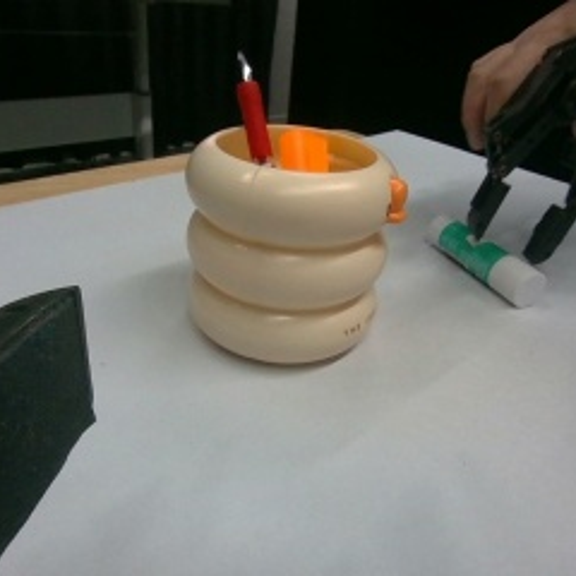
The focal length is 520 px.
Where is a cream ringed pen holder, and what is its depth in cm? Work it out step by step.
Location: (286, 246)
Opposite edges: (188, 244), (385, 249)
Size in the image = √((385 - 188)² + (249 - 244)²) = 197 px
Physical size ≈ 9.5 cm
Depth = focal length × physical size / size in the image = 520 × 9.5 / 197 = 25.1 cm
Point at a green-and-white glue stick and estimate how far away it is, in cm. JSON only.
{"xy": [502, 270], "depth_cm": 33.9}
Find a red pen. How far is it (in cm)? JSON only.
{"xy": [250, 99], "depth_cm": 26.3}
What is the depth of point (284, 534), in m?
0.19
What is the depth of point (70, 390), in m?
0.08
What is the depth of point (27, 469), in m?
0.07
